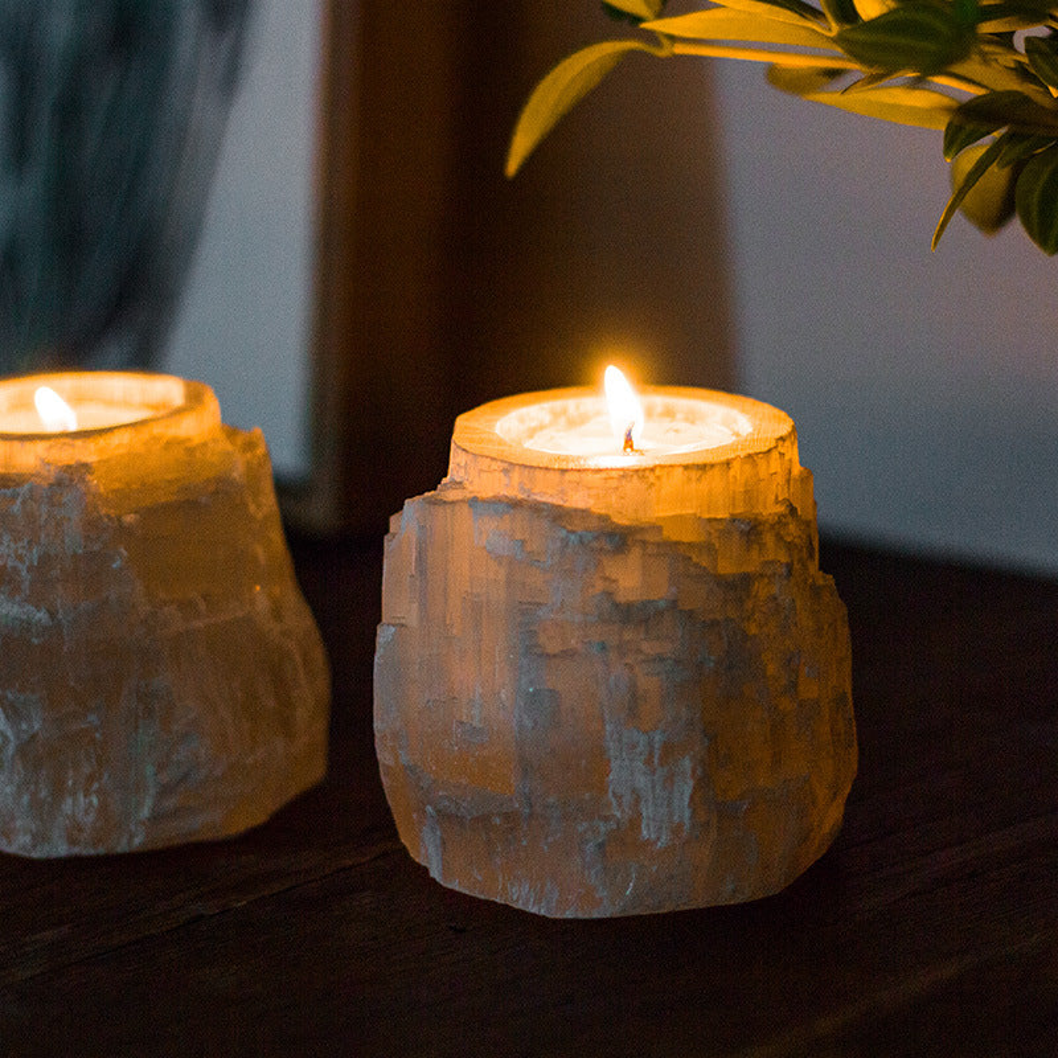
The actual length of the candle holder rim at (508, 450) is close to 58 millimetres.
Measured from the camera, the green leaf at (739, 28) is 353 millimetres away.
